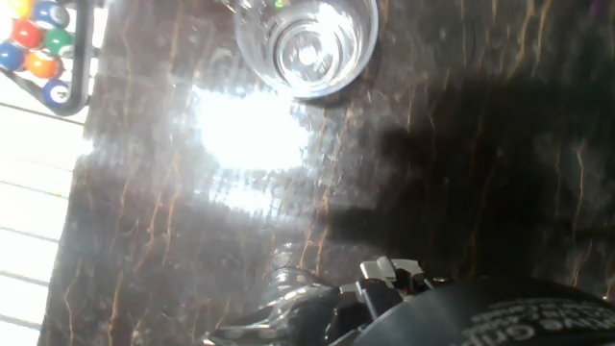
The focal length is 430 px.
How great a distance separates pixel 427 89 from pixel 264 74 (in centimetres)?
15.5

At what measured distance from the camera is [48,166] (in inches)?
16.50

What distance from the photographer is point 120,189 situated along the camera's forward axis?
1.373 ft

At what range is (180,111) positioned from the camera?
1.359ft

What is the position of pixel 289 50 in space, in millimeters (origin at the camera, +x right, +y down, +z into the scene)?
(-23, -117, 406)

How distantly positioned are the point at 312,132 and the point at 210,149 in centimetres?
9.9

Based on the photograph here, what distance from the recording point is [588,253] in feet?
1.405

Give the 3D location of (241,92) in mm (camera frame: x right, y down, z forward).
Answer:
(-69, -79, 414)

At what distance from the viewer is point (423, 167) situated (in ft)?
1.381

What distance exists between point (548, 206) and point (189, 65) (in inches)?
14.57

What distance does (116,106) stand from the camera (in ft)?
1.356

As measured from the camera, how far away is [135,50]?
410 mm

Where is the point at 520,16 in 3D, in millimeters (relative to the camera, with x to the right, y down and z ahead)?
(195, -150, 412)

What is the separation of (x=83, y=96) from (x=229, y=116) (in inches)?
5.44

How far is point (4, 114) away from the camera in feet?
1.371

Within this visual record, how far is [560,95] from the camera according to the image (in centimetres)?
41.8

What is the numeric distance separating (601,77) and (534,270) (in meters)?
0.196

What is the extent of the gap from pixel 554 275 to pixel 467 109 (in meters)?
0.185
